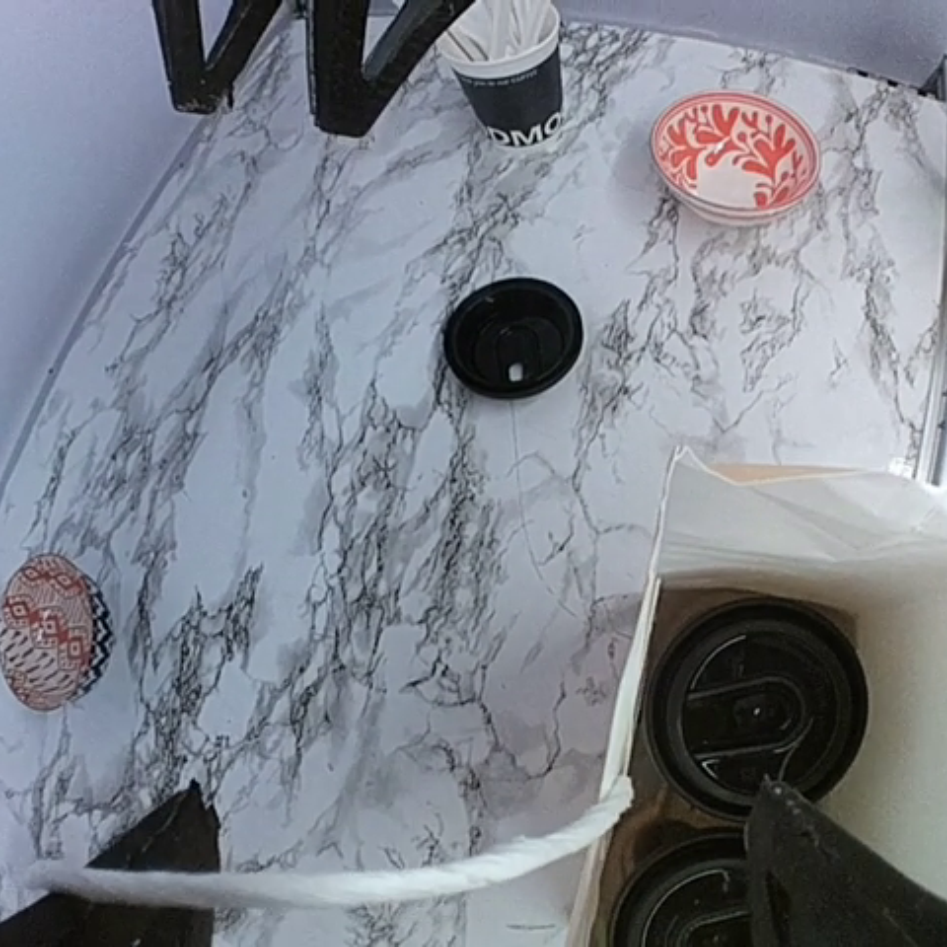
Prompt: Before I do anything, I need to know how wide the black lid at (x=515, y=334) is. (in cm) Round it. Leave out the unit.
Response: 9

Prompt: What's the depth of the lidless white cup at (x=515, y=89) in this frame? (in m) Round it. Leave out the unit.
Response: 0.41

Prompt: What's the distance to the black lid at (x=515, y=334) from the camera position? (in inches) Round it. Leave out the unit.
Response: 17

